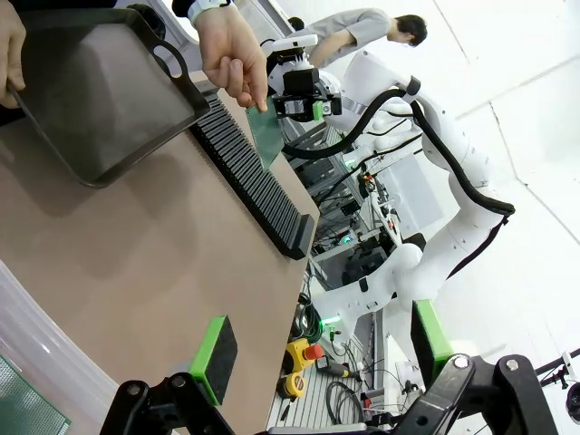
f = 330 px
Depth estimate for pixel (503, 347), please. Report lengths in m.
2.124 m
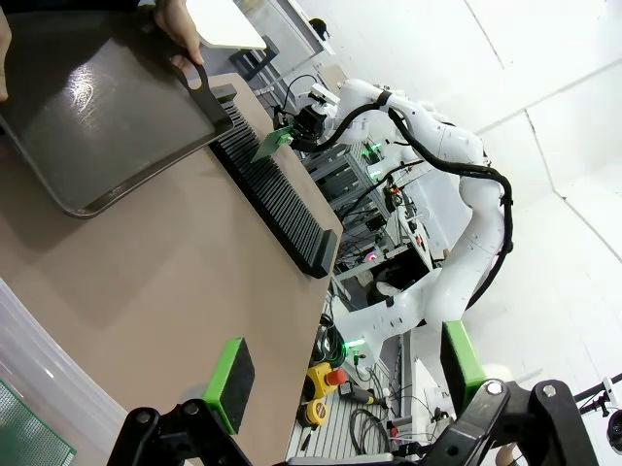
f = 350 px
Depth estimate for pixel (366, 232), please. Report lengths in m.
2.866 m
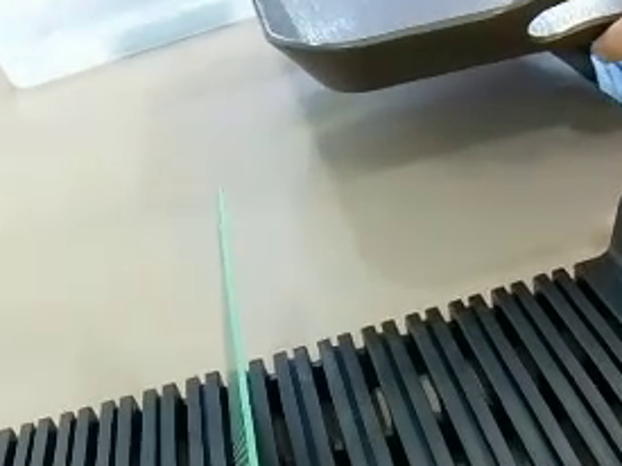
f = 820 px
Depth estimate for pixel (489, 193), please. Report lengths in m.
0.382 m
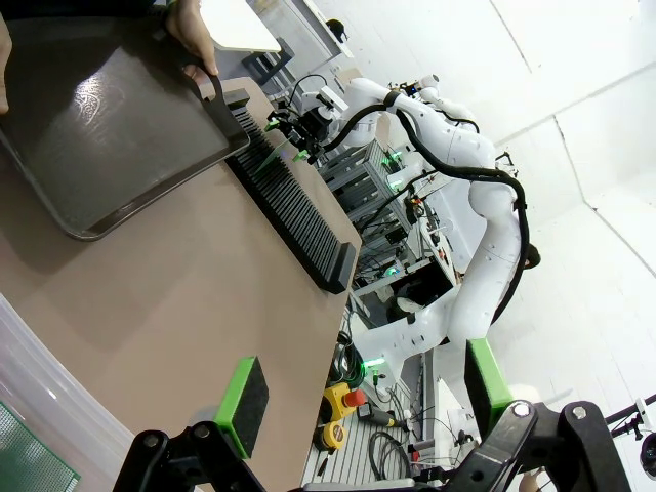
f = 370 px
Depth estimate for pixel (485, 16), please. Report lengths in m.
3.058 m
